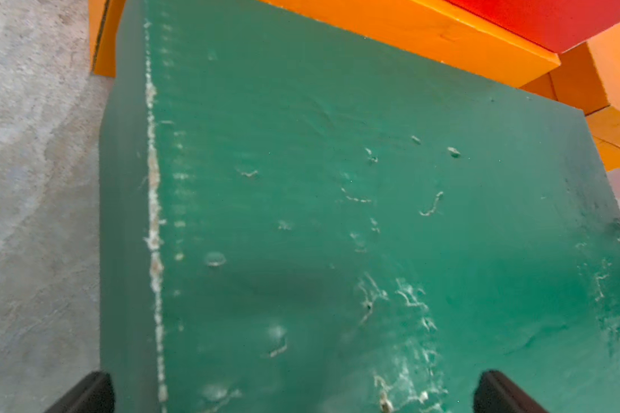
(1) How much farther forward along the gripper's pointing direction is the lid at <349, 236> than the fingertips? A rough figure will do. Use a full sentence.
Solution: The fingertips would come level with the lid at <349, 236> after a forward move of 4 cm.
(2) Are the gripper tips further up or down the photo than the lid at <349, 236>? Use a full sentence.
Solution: The gripper tips are further down in the photo.
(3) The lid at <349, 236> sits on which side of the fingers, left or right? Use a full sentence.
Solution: To reach the lid at <349, 236>, the hand has to go right.
